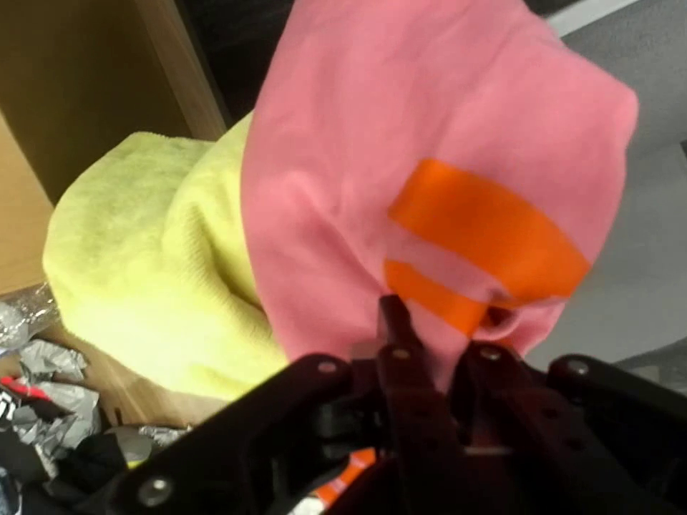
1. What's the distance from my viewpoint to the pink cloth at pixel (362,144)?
16.2 cm
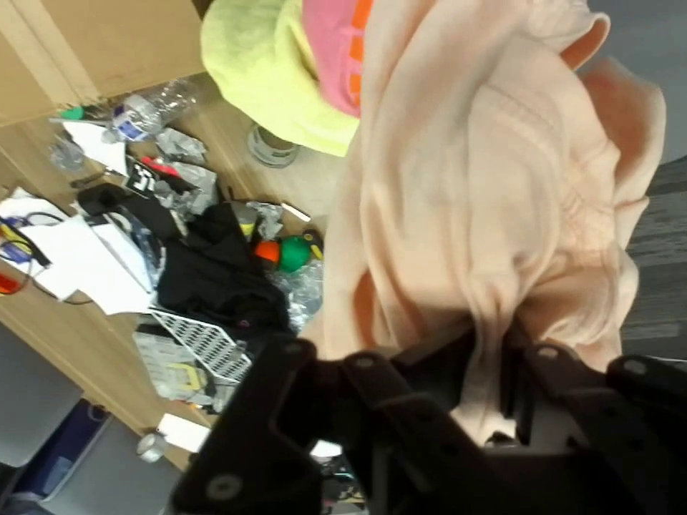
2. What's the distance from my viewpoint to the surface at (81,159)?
104.2 cm
